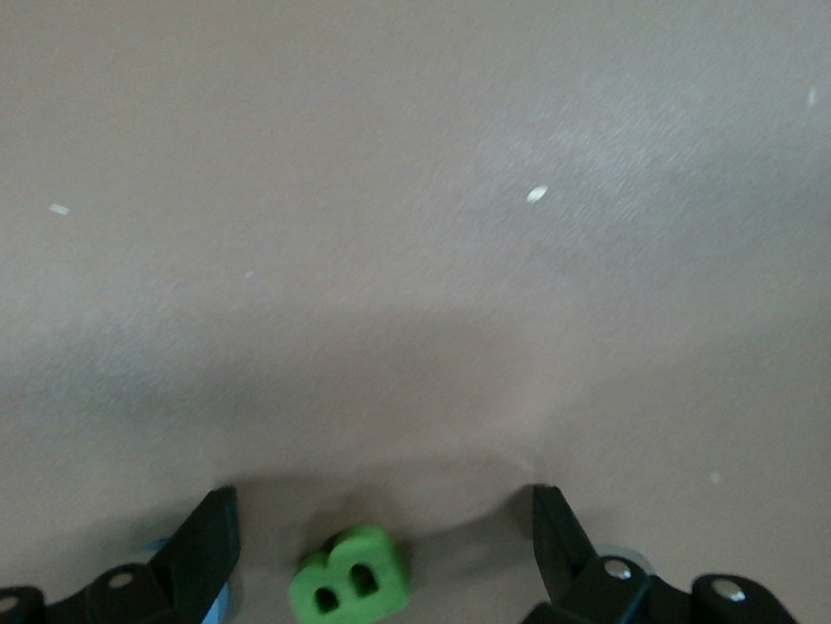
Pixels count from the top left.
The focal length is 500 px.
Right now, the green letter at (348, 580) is 30 mm from the gripper tips.
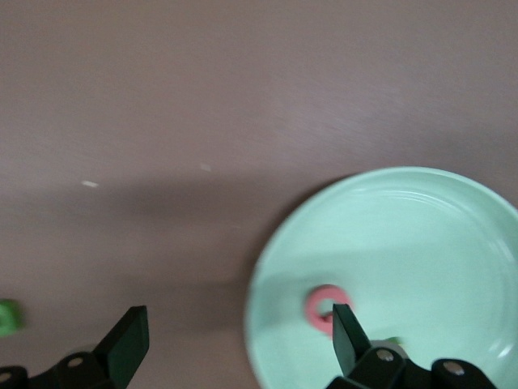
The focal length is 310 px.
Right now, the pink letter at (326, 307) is 80 mm from the gripper tips.
